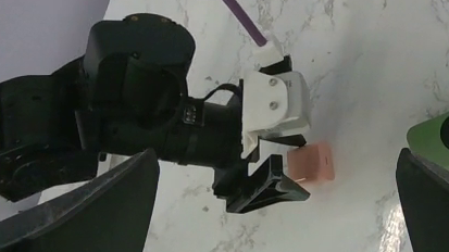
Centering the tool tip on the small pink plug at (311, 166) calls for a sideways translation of 3.4 cm to the right.
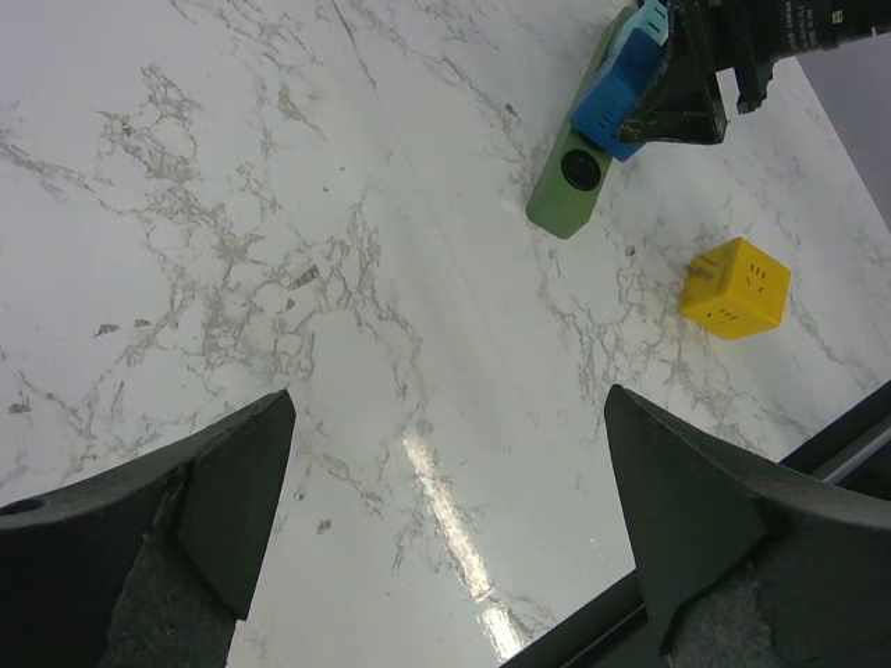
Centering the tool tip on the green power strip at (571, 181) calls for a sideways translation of 9.8 cm to the right.
